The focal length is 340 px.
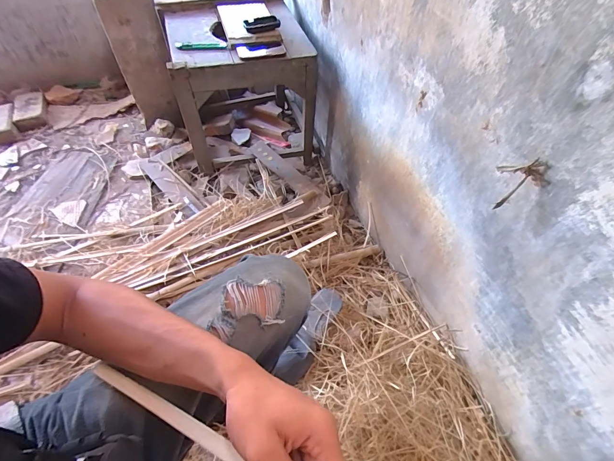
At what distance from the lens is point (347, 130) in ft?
3.483

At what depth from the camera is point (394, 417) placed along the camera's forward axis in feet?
2.360

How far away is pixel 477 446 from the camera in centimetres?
69.9

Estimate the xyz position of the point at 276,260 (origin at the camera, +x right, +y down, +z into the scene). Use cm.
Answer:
(-3.7, 3.8, 42.5)

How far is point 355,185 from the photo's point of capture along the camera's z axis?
44.38 inches

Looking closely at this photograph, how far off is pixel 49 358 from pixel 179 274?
343mm

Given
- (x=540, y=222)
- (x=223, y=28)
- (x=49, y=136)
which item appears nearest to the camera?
(x=540, y=222)

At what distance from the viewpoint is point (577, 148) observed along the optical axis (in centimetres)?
40.4

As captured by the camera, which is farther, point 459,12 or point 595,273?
point 459,12

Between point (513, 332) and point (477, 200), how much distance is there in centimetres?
24.9

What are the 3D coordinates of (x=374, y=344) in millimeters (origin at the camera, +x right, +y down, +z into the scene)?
(173, 290, 854)

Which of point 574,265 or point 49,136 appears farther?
point 49,136

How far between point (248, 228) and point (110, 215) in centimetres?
48.8

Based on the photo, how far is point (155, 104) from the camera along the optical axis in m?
1.439

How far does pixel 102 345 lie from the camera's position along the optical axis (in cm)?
36.4

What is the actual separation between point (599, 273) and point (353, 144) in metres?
0.744

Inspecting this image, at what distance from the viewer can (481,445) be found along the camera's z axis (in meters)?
0.698

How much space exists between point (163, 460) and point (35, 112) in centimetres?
163.1

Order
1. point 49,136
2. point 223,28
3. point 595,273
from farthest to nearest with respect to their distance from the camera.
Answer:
point 49,136, point 223,28, point 595,273

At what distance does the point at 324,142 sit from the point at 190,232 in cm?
61.0

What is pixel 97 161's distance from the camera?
1326mm

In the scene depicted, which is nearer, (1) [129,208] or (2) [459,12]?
(2) [459,12]

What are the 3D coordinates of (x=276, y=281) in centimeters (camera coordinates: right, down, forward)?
(-3.5, 6.0, 40.0)
